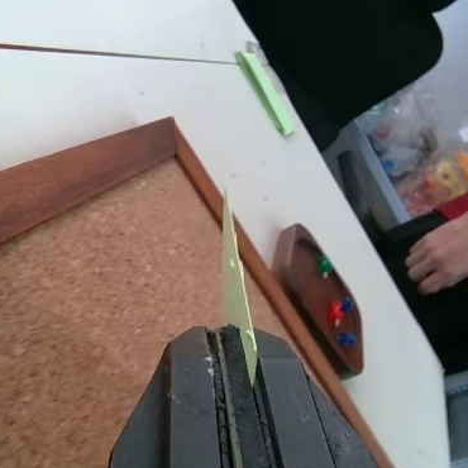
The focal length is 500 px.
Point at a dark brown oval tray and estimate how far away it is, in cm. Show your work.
Position in the image: (316, 314)
Opposite edges: (279, 233), (363, 363)
Span in pixels = sqrt((363 - 279)**2 + (363 - 233)**2) = 155 px
Actual span ~ 10.3 cm
Distance from the camera = focal length * actual span / span in pixels = 500 * 10.3 / 155 = 33.2 cm
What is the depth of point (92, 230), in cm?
17.2
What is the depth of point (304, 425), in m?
0.067
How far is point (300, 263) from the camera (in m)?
0.325
